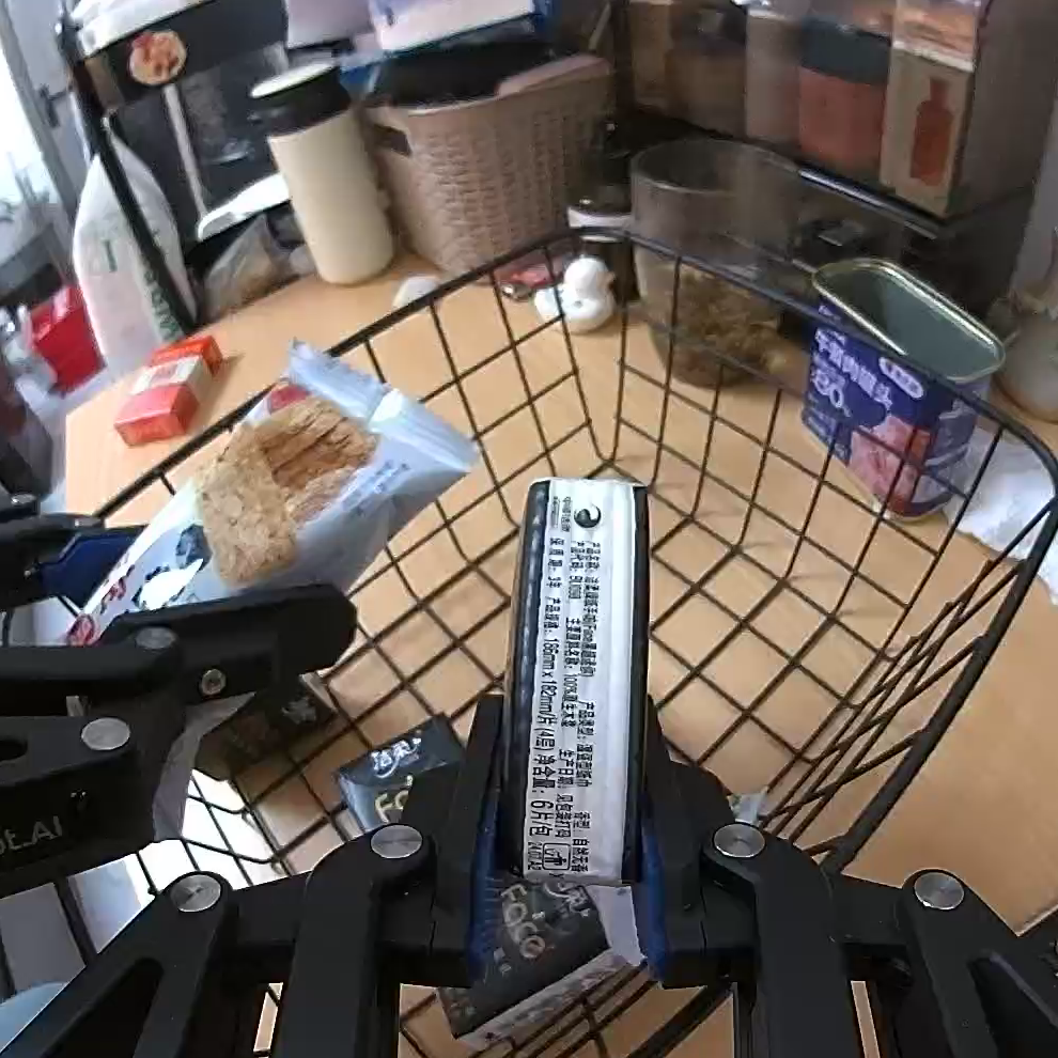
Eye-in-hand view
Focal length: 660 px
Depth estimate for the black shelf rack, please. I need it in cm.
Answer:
80.7 centimetres
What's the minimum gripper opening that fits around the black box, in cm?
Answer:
1.9 centimetres
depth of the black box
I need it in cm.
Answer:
9.4 centimetres
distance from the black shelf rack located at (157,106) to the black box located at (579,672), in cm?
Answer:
128.1 centimetres
